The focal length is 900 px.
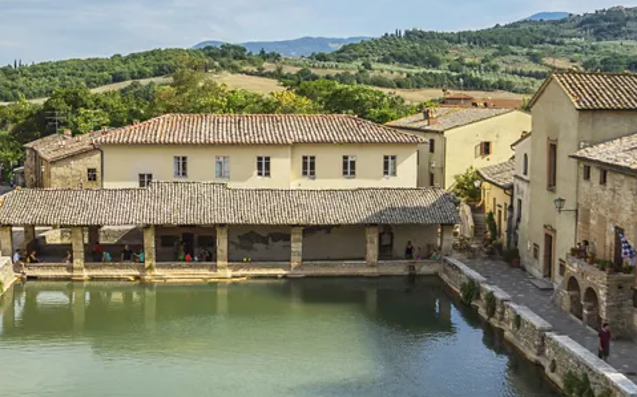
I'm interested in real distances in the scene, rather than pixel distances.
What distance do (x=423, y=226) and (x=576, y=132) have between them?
12294 mm

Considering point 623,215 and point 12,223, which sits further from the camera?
point 12,223

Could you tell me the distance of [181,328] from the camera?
95.8 feet

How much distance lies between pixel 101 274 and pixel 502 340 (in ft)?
55.1

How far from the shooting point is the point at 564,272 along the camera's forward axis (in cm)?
2933

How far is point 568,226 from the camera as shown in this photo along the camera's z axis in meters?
30.5

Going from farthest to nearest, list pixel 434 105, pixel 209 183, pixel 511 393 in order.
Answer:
pixel 434 105, pixel 209 183, pixel 511 393

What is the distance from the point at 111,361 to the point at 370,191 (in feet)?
58.6

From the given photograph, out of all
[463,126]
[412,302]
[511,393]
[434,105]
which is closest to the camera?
[511,393]

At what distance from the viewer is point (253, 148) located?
42.0 m

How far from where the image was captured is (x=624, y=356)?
23.4 metres

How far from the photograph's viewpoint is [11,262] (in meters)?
36.0

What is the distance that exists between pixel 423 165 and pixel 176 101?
26.1 m

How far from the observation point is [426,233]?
41.2 metres

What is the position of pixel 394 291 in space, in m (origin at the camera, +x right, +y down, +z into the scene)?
(2.95, 3.65, 35.63)

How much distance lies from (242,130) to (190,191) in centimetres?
510

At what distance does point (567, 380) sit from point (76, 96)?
2281 inches

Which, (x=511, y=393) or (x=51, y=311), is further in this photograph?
(x=51, y=311)

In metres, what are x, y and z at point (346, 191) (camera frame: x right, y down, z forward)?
(1.22, -0.29, 40.13)

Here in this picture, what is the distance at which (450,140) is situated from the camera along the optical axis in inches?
1930

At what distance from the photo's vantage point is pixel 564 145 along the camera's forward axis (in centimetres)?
3084

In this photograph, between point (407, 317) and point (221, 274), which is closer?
point (407, 317)

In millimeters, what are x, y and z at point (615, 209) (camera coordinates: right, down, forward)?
(8380, 310, 26429)
